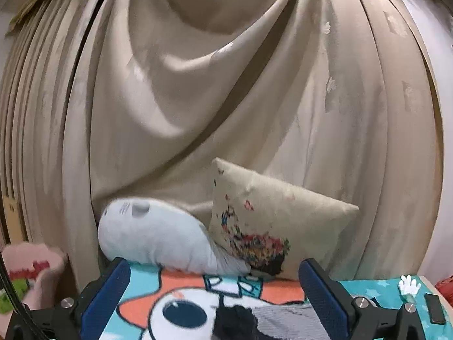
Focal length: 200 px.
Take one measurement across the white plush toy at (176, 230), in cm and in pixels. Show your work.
Real span: about 16.7 cm
Edge pixels: (171, 268), (180, 209)
Span in the image = sqrt((180 - 171)^2 + (268 - 209)^2) = 60 px
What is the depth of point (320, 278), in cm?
8.4
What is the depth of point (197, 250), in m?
0.508
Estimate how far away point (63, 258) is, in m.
0.773
